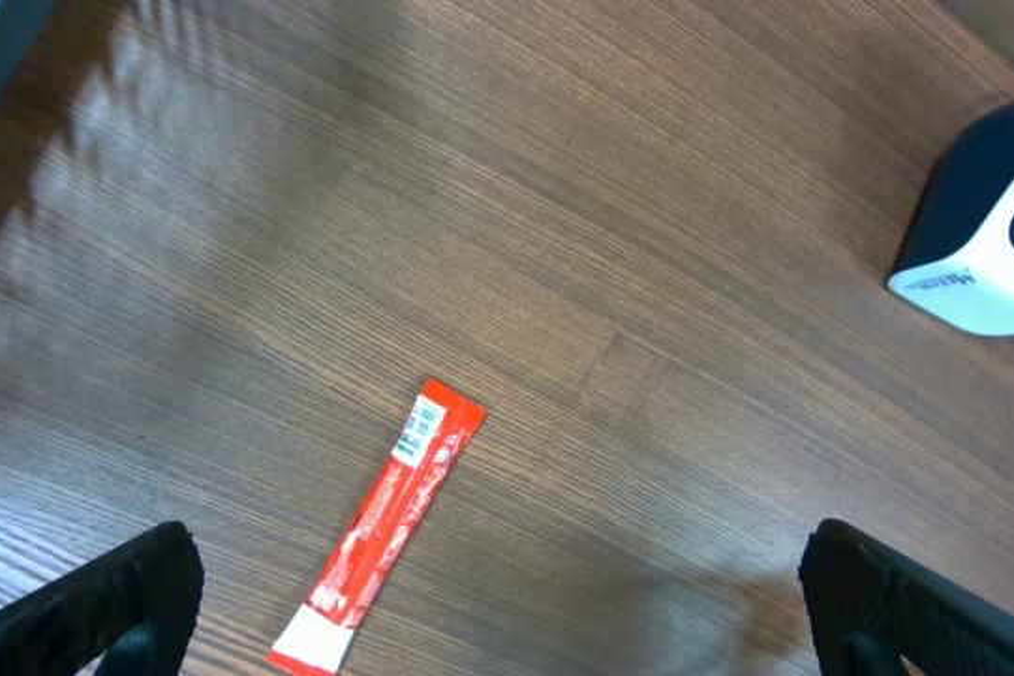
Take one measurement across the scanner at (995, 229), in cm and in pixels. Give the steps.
Actual size ≈ 13.0 cm
Opposite edges: (995, 109), (995, 335)
Size in the image = 335 - 109 = 226 px
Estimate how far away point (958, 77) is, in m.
0.385
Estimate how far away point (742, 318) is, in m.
0.352
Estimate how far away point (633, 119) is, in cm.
33.7
